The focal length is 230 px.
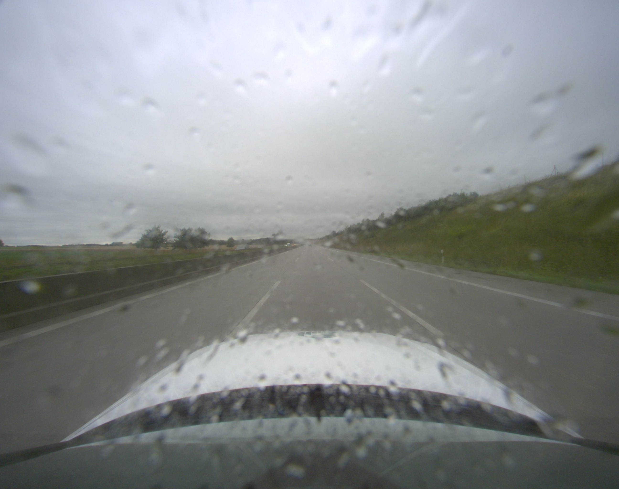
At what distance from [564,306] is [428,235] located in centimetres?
2948

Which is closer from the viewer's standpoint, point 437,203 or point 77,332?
point 77,332

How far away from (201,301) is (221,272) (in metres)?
7.28

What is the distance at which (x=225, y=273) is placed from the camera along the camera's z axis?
41.9 ft

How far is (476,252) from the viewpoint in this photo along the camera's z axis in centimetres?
1803

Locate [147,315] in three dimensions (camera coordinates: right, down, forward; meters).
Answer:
(-3.70, 1.59, 5.15)

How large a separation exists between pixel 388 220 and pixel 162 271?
70.0m

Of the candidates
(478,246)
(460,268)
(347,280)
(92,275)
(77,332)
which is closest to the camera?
(77,332)

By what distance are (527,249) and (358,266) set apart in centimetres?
1069

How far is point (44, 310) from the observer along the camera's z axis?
4.99m

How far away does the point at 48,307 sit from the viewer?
5014 mm

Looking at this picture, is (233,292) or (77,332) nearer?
(77,332)

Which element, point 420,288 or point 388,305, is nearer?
point 388,305

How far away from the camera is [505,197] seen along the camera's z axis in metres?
29.8

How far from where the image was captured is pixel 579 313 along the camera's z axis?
490cm

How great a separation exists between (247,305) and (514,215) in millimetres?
26933

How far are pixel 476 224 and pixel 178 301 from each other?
27757 mm

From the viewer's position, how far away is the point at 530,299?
6196mm

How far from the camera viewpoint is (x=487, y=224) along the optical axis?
944 inches

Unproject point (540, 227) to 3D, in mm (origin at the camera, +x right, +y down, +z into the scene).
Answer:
(16487, -1119, 16834)

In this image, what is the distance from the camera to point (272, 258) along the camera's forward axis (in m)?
25.7

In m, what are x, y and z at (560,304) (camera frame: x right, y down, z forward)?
(5.99, 1.48, 5.62)

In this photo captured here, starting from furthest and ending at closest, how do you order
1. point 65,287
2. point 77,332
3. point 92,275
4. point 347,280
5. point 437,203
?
1. point 437,203
2. point 347,280
3. point 92,275
4. point 65,287
5. point 77,332
